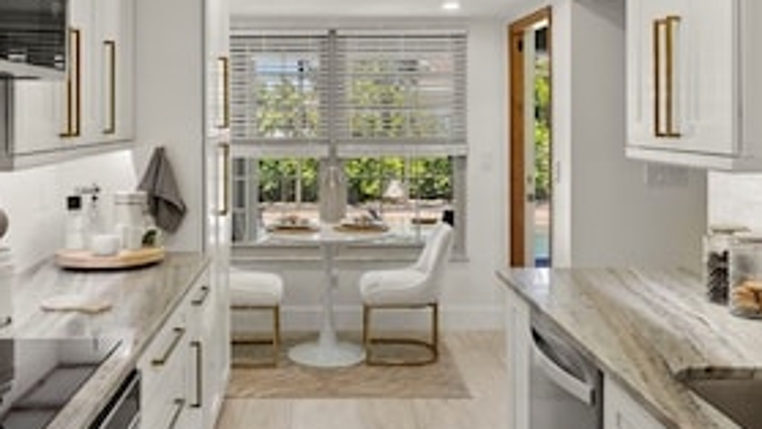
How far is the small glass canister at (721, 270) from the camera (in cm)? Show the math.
Edges: (726, 225), (710, 302)
Actual size ≈ 23.8 cm
Size in pixels = √((726 − 710)² + (302 − 225)²) = 79 px
Focal length ≈ 850 px
Depth = focal length × actual size / size in pixels = 850 × 23.8 / 79 = 256.1 cm
